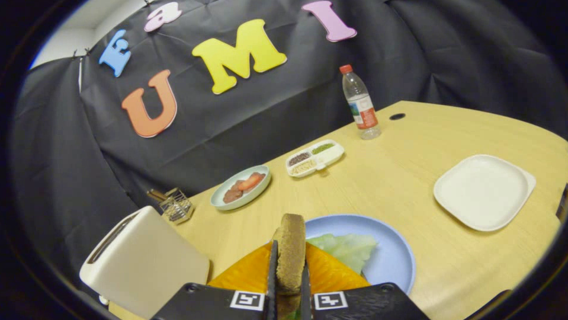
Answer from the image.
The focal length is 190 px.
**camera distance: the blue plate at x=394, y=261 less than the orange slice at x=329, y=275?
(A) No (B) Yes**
(A) No

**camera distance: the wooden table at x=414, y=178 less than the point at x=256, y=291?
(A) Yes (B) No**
(B) No

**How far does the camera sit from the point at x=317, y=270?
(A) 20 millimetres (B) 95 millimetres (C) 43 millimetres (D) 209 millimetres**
(B) 95 millimetres

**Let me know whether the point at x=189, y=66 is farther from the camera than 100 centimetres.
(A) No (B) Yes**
(A) No

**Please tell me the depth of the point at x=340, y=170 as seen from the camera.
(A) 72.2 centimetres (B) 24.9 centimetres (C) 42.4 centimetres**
(C) 42.4 centimetres

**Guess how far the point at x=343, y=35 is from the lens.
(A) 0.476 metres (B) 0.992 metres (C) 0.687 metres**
(C) 0.687 metres

